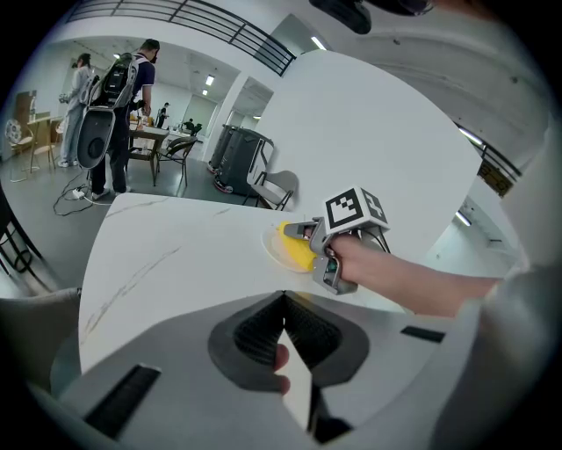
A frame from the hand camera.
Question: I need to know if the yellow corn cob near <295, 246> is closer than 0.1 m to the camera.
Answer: No.

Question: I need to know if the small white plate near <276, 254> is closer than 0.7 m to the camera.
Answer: Yes.

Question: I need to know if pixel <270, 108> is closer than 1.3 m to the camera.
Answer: No.

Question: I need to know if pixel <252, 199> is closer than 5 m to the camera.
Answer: Yes.

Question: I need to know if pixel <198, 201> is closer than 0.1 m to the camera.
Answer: No.

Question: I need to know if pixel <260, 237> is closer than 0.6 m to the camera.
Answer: Yes.

